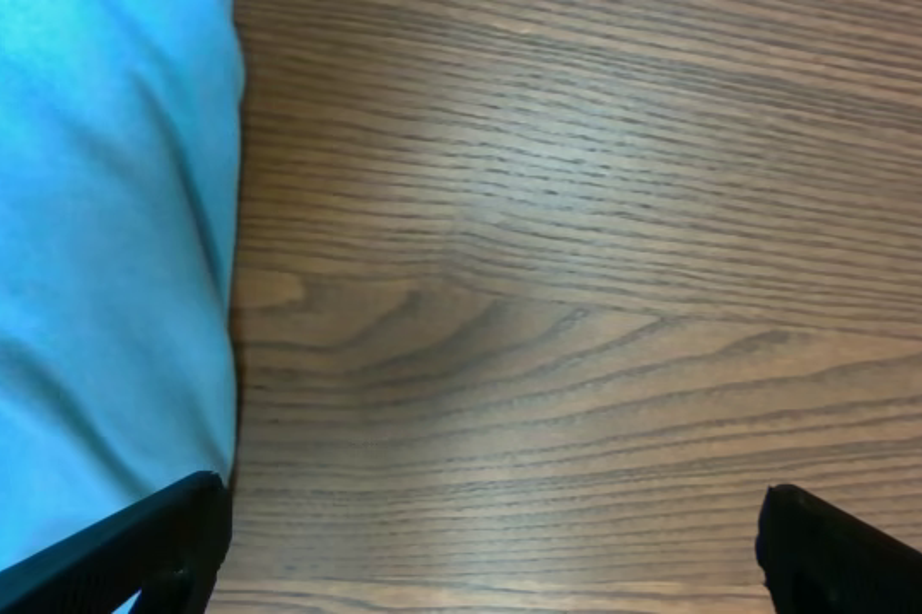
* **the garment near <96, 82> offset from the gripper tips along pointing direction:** 9.7 cm
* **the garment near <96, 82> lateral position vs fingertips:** 11.3 cm left
